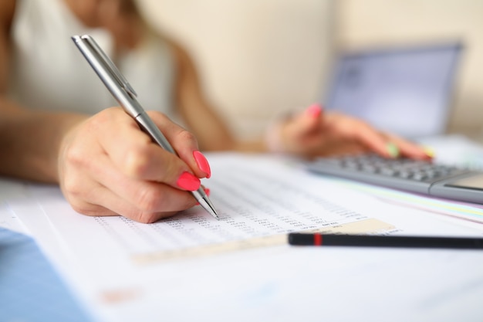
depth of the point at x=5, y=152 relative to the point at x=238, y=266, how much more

6.5 inches

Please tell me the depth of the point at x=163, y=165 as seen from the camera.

12.3 inches

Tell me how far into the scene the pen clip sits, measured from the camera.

13.1 inches

